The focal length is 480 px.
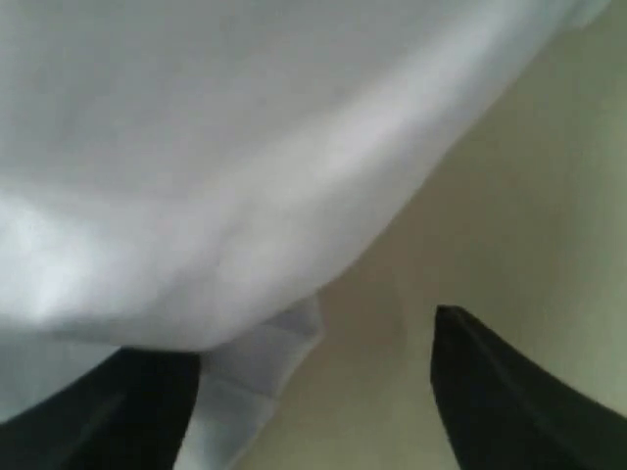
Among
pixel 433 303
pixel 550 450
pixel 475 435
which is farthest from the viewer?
pixel 433 303

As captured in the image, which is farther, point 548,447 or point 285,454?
point 285,454

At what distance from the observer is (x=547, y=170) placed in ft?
0.394

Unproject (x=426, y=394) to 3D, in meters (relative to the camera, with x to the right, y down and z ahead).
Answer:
(0.033, 0.052, 0.140)

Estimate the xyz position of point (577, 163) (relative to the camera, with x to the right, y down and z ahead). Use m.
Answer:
(0.064, -0.012, 0.118)

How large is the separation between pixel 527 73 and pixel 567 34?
1.2cm

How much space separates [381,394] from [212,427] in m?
0.049

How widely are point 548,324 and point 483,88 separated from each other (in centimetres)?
6.3

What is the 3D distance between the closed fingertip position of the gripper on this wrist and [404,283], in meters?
0.031

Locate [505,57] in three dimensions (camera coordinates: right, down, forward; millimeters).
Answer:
(47, -38, 119)

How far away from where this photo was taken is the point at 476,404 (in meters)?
0.093

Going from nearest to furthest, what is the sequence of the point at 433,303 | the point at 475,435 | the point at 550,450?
the point at 550,450
the point at 475,435
the point at 433,303

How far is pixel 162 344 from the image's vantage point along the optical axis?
9.6 cm

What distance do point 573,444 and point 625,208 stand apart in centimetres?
7.4

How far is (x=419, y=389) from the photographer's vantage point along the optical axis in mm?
140

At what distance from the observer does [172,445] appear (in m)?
0.102

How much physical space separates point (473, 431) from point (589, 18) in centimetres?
9.4

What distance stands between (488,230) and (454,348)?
0.123ft

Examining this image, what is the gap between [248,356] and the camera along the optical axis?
13.2 cm

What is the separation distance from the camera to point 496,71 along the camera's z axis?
12.0 cm

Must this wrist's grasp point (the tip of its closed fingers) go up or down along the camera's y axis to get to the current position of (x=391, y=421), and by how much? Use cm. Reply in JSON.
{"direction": "down", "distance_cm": 3.0}

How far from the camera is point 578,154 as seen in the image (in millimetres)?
118

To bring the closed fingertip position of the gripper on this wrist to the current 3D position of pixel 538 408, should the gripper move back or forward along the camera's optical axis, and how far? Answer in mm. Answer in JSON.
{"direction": "back", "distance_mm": 46}

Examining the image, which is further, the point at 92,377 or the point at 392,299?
the point at 392,299

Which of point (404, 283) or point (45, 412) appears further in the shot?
point (404, 283)

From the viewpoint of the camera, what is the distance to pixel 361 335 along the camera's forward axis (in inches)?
5.54

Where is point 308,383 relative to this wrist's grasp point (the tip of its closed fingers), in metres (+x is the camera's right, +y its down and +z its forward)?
(-0.003, 0.020, 0.027)
